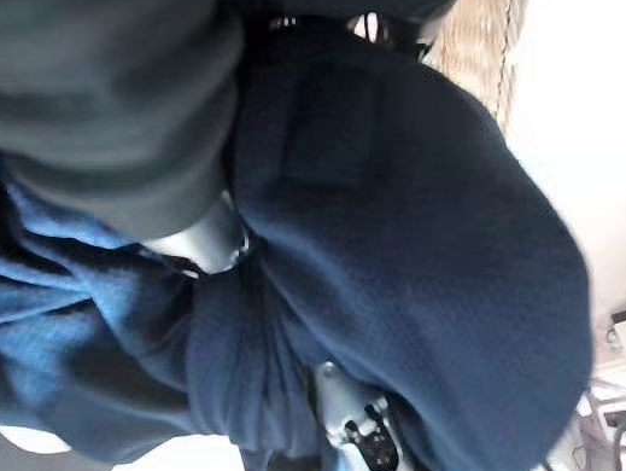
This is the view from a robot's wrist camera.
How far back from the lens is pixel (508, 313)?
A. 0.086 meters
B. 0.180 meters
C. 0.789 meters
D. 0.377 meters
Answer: A
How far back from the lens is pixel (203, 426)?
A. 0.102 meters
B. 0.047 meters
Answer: A
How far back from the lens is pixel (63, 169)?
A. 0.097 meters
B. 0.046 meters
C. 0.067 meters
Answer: C
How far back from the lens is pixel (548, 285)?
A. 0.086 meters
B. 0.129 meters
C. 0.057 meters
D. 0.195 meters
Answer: A
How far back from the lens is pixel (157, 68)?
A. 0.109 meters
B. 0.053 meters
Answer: B
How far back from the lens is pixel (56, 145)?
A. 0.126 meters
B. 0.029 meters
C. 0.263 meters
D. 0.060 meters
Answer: D
